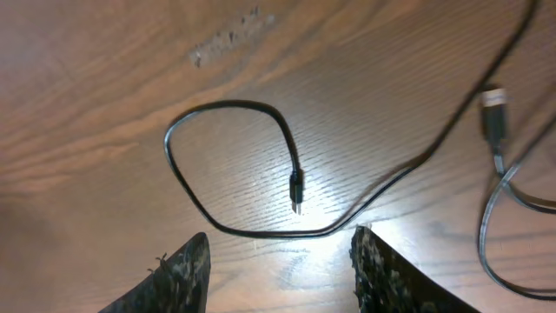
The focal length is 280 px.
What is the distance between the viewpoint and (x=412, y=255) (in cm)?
27.9

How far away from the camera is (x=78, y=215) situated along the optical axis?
1.140 feet

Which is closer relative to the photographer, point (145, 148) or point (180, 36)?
point (180, 36)

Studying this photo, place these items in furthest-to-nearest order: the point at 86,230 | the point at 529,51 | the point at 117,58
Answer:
the point at 86,230 → the point at 117,58 → the point at 529,51

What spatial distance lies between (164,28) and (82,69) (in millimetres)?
101

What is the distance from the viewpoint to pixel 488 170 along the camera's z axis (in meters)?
0.236

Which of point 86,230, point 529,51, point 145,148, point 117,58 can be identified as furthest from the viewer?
point 86,230

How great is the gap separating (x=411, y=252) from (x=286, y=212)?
0.130 m

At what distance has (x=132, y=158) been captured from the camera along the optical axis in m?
0.302

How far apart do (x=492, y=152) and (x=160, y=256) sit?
0.365 meters

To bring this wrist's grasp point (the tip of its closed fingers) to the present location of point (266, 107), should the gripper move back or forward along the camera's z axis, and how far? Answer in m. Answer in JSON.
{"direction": "forward", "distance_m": 0.159}

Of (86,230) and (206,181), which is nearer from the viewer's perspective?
(206,181)

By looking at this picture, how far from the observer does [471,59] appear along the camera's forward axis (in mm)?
210

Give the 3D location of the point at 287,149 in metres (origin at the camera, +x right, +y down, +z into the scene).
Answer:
(0.012, -0.006, 0.264)

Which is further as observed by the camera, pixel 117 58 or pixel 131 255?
pixel 131 255

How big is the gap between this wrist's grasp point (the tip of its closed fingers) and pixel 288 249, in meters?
0.222

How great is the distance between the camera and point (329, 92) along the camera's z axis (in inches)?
9.38

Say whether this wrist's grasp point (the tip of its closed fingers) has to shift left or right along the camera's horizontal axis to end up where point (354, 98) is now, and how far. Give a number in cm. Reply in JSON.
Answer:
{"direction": "right", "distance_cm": 6.6}

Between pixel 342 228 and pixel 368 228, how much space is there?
25 mm

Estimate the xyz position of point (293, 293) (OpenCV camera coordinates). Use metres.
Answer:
(0.021, 0.161, 0.327)

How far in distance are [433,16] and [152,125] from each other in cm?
26.1

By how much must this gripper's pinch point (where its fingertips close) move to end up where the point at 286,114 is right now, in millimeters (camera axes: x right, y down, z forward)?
(10, -71, 158)

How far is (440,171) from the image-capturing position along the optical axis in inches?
9.62

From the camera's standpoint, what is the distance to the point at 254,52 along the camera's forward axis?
238 mm

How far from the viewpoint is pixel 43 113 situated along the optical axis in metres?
0.302

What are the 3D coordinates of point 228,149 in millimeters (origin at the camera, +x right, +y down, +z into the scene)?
(-45, -5, 276)

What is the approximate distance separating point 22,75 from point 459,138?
424 mm
